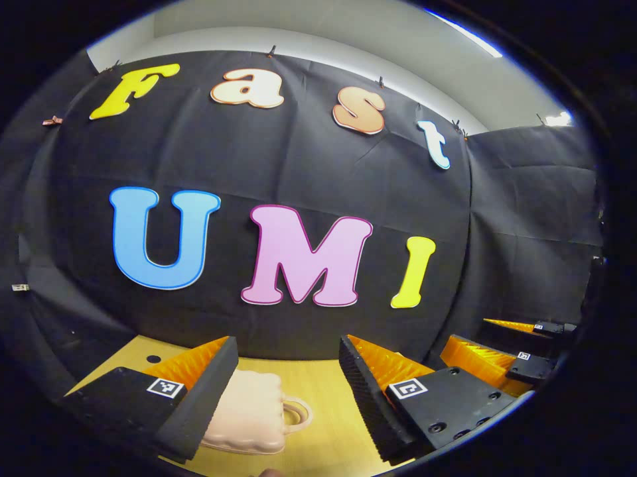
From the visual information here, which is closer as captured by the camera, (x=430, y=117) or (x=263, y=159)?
(x=263, y=159)

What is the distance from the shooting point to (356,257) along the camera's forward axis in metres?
0.583

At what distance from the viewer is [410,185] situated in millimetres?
625

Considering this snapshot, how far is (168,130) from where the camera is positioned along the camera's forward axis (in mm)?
398

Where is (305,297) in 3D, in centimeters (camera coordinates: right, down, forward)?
(-3.3, 18.2, 56.0)

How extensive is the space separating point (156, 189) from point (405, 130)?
0.832 meters

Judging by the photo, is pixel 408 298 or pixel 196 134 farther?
pixel 408 298

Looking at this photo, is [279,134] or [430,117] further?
[430,117]

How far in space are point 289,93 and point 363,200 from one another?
1.460 ft

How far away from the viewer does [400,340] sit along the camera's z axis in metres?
0.652

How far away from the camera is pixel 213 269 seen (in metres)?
0.488

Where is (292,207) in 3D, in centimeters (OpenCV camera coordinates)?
(-6.4, -8.7, 51.7)

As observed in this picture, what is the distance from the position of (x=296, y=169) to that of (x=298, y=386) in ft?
2.299

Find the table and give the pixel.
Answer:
(330, 444)

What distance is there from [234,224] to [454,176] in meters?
0.842

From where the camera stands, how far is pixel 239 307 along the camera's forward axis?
0.524m

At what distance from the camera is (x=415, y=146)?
0.649 meters

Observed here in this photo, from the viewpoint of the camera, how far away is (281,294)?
54.0 centimetres
